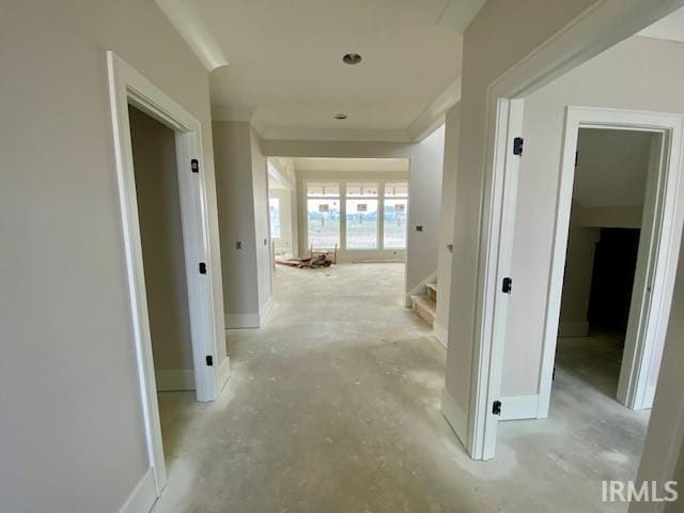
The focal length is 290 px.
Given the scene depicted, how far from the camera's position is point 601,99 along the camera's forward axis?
5.88 ft

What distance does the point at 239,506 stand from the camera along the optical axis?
55.7 inches

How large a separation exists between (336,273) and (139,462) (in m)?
5.94

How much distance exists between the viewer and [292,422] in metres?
2.00

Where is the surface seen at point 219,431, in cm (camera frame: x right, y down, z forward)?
(-80, 115, 192)

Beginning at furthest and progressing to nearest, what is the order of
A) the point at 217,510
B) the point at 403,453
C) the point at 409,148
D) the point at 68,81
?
1. the point at 409,148
2. the point at 403,453
3. the point at 217,510
4. the point at 68,81

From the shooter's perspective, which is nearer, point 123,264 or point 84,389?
point 84,389

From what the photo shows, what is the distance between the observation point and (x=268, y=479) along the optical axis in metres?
1.56

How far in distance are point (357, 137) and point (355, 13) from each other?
96.2 inches

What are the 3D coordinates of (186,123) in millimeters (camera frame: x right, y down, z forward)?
(-977, -836, 1838)

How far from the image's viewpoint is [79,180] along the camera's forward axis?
1031mm

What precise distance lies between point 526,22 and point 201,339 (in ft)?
8.41

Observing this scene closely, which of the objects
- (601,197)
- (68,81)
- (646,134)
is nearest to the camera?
(68,81)

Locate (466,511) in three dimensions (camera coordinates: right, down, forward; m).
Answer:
(0.59, 1.20, 1.38)

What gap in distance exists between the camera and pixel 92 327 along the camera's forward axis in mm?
1092

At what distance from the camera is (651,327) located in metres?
2.02

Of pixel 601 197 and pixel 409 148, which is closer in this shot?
pixel 601 197

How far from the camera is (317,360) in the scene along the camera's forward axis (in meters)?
2.85

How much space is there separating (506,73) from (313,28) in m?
1.23

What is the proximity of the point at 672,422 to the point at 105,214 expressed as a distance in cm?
191

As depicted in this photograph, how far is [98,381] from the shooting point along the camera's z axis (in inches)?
44.0

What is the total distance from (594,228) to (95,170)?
4068mm
